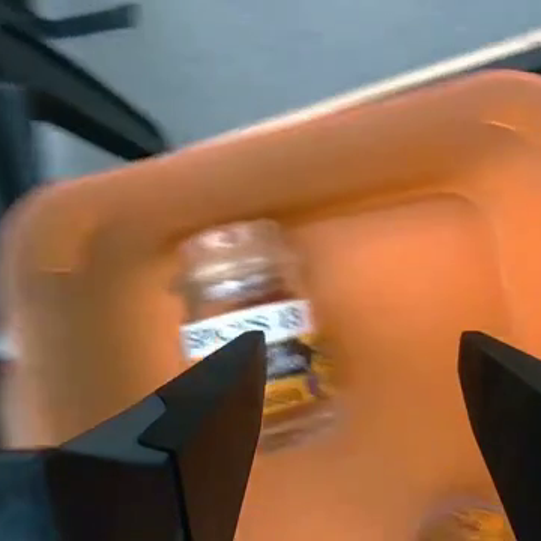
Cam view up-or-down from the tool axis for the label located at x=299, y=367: down
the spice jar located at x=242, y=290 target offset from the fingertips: left: 1.2 in / up: 0.2 in / forward: 1.0 in
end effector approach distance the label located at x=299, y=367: 0.7 in
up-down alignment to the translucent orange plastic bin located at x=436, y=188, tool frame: up: 1.1 in
